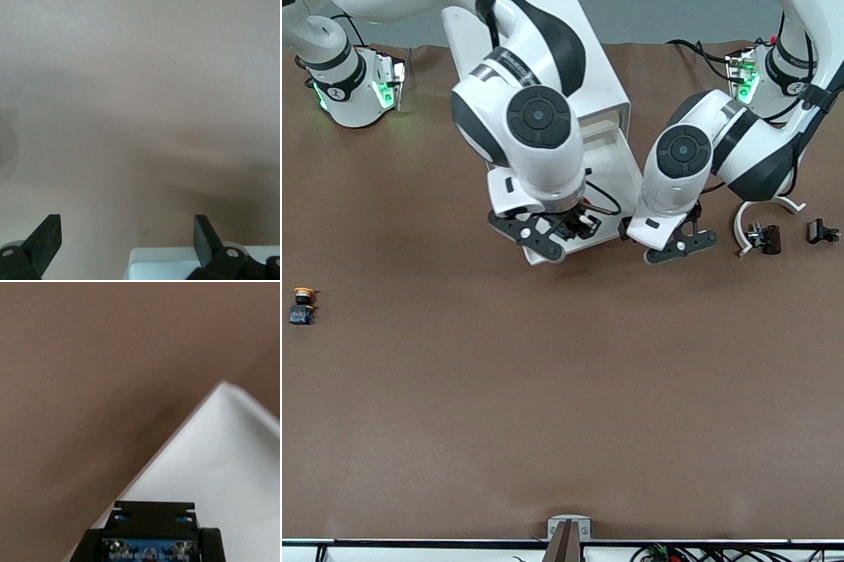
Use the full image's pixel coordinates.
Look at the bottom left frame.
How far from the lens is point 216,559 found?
0.134 metres

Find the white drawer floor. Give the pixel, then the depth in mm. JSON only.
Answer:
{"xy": [261, 515], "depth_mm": 301}

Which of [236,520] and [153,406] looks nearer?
[236,520]

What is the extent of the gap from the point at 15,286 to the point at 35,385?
0.307ft

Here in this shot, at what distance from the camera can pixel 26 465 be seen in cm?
43.1

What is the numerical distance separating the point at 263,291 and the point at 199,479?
189 mm

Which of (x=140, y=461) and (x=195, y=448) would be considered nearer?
(x=195, y=448)

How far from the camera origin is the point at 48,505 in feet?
1.454

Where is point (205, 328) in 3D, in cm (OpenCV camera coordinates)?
(6.2, -8.8, 37.8)

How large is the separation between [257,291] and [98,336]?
155 mm

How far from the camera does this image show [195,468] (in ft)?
0.990

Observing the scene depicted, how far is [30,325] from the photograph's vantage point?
38.8cm

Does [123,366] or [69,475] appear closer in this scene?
[123,366]

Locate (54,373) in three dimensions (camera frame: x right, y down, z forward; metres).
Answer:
(-0.082, -0.047, 0.401)

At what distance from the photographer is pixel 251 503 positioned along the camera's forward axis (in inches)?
11.82

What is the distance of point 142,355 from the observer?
0.390 meters

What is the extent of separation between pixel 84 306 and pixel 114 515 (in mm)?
271

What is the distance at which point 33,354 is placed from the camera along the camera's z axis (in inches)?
15.61
